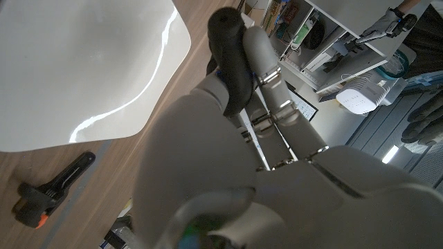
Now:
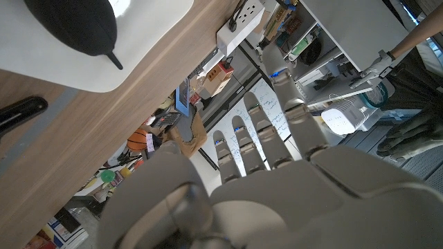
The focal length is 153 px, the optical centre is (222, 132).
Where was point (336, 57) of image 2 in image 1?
[341, 36]
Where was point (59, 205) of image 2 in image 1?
[107, 227]
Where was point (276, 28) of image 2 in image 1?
[273, 22]
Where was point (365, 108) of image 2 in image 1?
[384, 82]
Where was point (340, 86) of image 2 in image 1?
[352, 63]
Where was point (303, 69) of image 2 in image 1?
[309, 55]
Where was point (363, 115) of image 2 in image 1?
[382, 89]
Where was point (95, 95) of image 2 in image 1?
[125, 137]
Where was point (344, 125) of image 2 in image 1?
[363, 104]
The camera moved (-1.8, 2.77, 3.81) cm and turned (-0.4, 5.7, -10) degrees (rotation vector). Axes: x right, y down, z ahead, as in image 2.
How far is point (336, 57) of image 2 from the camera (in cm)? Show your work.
Same point in image 1: (341, 36)
Lens distortion: small, but non-square pixels can throw off triangulation
Depth ≈ 130.5 cm
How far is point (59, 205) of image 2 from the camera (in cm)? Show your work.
Same point in image 1: (107, 227)
Lens distortion: small, but non-square pixels can throw off triangulation
Depth ≈ 46.4 cm
